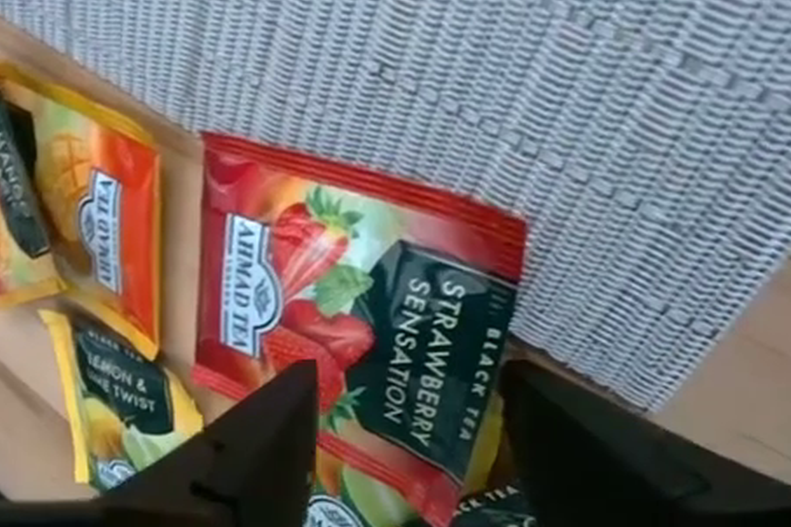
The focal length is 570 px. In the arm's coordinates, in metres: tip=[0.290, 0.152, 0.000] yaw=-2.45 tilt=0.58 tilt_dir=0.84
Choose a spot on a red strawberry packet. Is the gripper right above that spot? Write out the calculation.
Red strawberry packet: pixel (358, 342)
Spot straight below the gripper: (428, 375)
Offset right in the picture ≈ -0.016 m
Offset up in the picture ≈ 0.003 m
Picture right, in the arm's axes = (cos(yaw), sin(yaw)) = (cos(-2.45), sin(-2.45)) = (-0.770, -0.638)
Picture up, in the arm's axes = (-sin(yaw), cos(yaw)) = (0.638, -0.770)
Move = offset right * picture right + offset up * picture up = -0.016 * (-0.770, -0.638) + 0.003 * (0.638, -0.770) = (0.014, 0.008) m
Goal = tip + move = (0.290, 0.152) + (0.014, 0.008) = (0.304, 0.160) m
Length of the move = sqrt(0.014^2 + 0.008^2) = 0.016 m
Lined up (within 0.02 m)? 0.016 < 0.02, so yes
